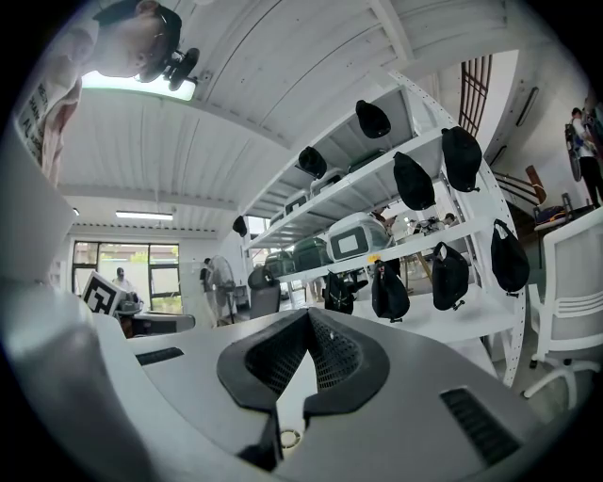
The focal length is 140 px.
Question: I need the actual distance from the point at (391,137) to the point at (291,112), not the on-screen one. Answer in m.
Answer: ~1.30 metres

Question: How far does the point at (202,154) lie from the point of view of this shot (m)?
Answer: ~1.64 metres

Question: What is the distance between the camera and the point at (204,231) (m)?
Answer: ~4.04 metres

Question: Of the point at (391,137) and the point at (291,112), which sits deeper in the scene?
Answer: the point at (291,112)

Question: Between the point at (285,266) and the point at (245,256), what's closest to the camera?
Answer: the point at (285,266)

